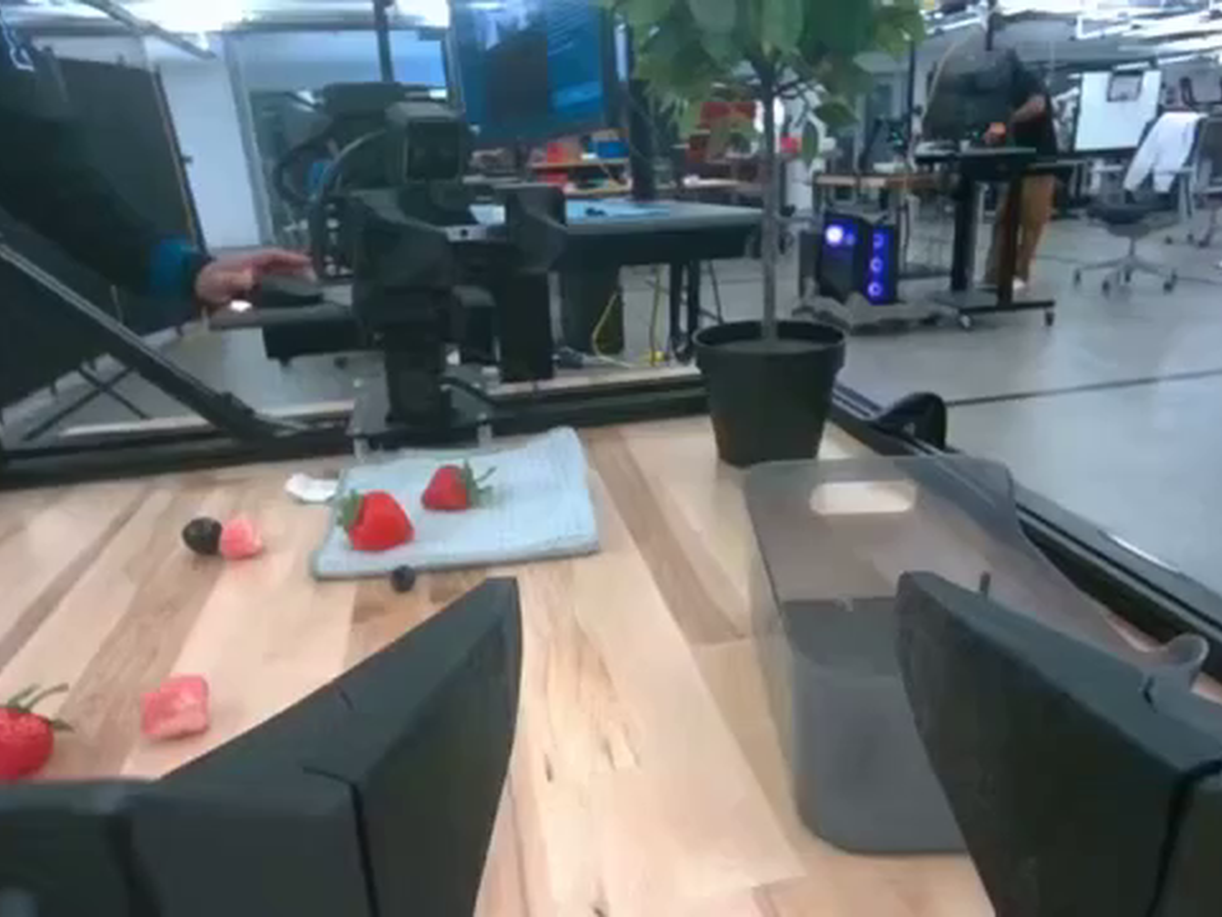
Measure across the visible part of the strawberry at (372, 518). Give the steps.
True span ≈ 4.0 cm
Endpoints: (359, 494), (390, 549)
Apparent span = sqrt((390 - 359)^2 + (549 - 494)^2) = 63 px
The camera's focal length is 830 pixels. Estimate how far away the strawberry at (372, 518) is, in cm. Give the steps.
Distance = focal length * true span / apparent span = 830 * 4.0 / 63 = 52.7 cm
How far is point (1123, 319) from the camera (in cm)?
469.3
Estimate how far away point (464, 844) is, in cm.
8.4
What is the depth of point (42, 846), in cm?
3.6
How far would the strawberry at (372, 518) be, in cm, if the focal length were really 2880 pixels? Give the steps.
Distance = focal length * true span / apparent span = 2880 * 4.0 / 63 = 182.9 cm
